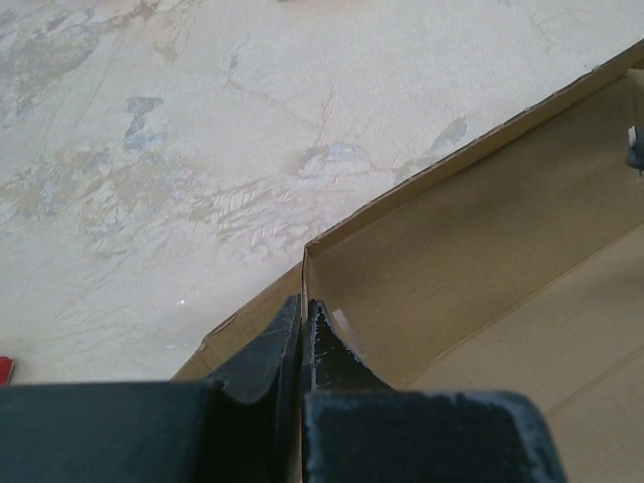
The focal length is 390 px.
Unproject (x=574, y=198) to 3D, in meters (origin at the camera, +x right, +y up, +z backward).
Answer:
(0.137, 0.026, -0.217)

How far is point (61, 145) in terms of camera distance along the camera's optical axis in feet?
1.02

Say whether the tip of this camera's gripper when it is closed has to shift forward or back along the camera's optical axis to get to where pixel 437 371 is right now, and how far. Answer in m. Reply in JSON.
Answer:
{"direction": "forward", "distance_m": 0.056}

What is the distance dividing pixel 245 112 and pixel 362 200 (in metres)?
0.12

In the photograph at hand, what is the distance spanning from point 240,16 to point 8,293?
287mm

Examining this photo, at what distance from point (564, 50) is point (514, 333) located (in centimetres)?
21.5

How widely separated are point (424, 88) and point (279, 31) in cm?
13.8

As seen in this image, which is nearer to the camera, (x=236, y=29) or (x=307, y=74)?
(x=307, y=74)

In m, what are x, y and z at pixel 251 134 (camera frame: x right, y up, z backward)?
(-0.057, 0.081, -0.289)

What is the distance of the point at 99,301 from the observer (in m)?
0.25

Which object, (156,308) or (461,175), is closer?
(461,175)

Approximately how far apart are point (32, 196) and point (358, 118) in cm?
25.2

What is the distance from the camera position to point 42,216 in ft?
0.93

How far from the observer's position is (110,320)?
0.24 metres

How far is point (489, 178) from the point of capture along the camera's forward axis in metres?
0.21

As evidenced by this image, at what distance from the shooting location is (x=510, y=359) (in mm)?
202

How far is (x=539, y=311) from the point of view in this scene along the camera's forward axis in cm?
21.0

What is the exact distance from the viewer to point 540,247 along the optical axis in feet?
0.70

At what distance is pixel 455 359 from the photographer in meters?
0.21

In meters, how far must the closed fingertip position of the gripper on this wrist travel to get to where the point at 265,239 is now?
0.11

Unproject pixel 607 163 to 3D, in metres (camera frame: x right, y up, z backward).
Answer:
(0.157, 0.046, -0.219)

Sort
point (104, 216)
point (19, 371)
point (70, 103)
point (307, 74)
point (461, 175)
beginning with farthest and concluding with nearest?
point (70, 103)
point (307, 74)
point (104, 216)
point (19, 371)
point (461, 175)

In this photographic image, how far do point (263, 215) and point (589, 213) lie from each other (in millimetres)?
194

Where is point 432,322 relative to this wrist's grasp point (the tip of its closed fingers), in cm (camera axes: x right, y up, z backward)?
(6.3, -1.7, -5.8)

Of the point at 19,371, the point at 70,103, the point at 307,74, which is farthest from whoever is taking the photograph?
the point at 70,103

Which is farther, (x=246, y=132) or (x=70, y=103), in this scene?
(x=70, y=103)

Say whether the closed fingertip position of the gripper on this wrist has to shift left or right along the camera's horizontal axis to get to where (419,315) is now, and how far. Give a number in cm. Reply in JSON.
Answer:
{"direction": "right", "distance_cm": 5.6}
